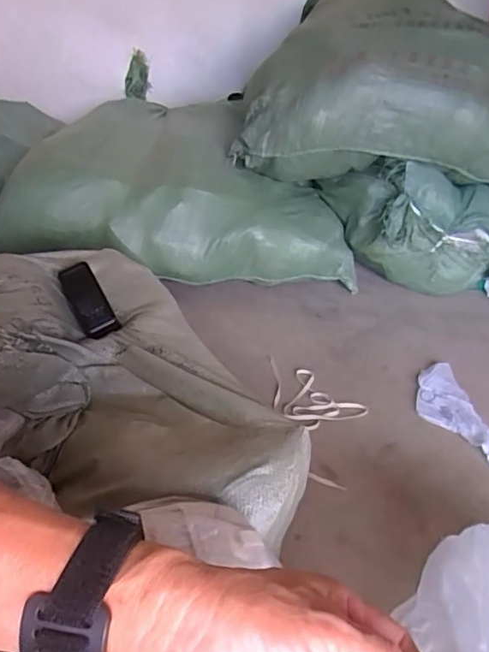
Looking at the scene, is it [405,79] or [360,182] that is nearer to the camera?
[405,79]

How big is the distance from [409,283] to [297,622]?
133.4 cm

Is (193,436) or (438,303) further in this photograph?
(438,303)

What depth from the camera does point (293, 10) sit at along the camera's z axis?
1.980 metres

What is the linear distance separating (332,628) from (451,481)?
2.491 ft

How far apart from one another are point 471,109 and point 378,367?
63.7 centimetres

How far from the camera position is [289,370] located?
1.139 metres

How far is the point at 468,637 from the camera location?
23.40 inches

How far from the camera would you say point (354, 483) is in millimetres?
886

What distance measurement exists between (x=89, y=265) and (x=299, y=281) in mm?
650

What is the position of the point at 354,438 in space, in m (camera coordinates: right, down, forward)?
(0.200, 0.205, 0.975)

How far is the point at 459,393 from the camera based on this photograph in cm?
106.0

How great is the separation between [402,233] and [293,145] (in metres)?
0.340

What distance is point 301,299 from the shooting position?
4.636ft

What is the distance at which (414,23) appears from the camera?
1.302 metres

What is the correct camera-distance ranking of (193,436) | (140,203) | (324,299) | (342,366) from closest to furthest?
(193,436) → (342,366) → (140,203) → (324,299)

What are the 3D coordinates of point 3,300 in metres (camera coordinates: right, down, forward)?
(-0.346, -0.036, 0.792)

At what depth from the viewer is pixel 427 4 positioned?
1.341m

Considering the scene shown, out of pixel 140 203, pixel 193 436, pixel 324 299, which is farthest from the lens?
pixel 324 299

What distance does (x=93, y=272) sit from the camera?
931mm

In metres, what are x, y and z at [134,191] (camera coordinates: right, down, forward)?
(-0.263, -0.323, 1.302)

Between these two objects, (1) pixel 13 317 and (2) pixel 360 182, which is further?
(2) pixel 360 182

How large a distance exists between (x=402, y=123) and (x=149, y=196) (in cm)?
63.8
